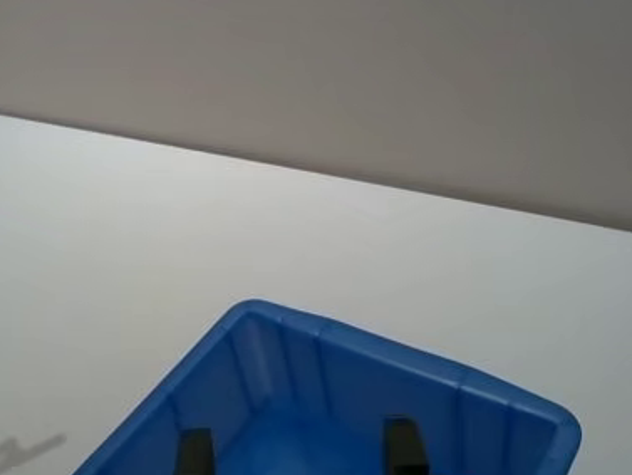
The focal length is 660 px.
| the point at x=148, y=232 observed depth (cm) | 54 |
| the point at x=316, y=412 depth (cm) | 36 |
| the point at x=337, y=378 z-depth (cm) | 33 |
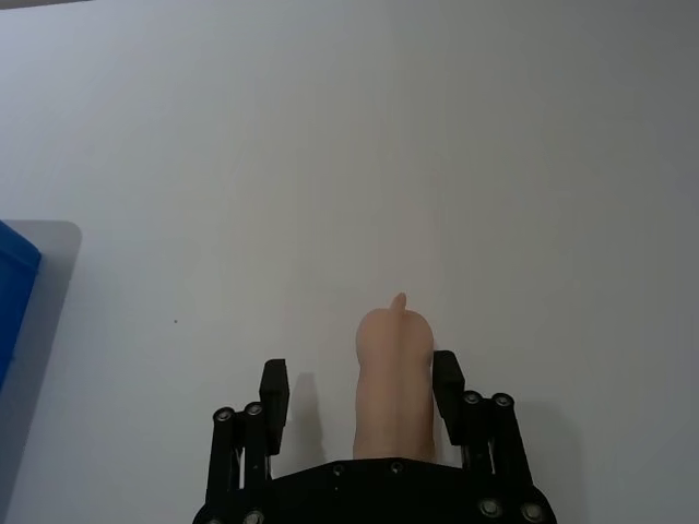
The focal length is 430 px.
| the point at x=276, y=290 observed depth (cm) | 22 |
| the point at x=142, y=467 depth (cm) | 18 |
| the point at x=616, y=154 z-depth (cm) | 24 |
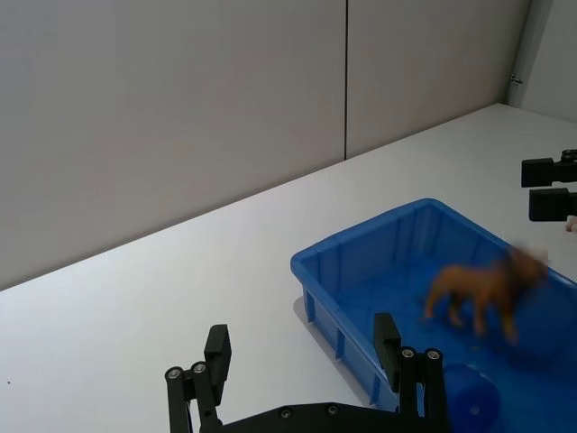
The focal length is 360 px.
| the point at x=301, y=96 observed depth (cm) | 51 |
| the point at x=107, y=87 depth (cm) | 38 |
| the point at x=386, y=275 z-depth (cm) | 39 |
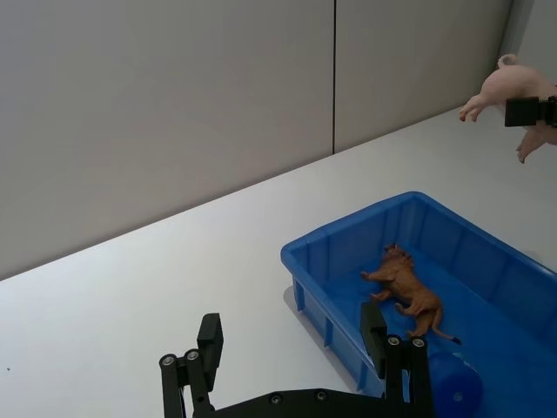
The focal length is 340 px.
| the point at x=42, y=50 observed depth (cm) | 34 |
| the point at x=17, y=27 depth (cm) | 32 |
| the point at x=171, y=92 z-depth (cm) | 42 |
